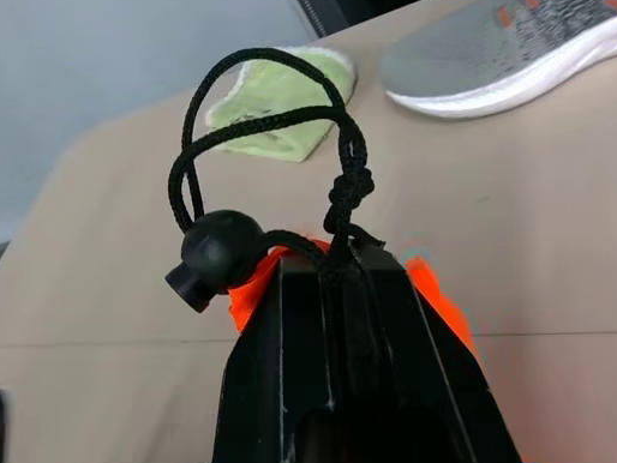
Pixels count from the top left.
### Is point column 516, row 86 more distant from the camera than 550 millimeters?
no

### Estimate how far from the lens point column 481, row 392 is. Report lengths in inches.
Point column 481, row 392 sits about 2.5 inches away.

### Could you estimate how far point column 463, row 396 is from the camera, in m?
0.063 meters.

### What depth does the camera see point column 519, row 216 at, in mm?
That's 320 millimeters.

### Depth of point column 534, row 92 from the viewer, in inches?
Close to 13.8 inches.

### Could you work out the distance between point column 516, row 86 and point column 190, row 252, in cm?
Straight line: 33.9 centimeters.

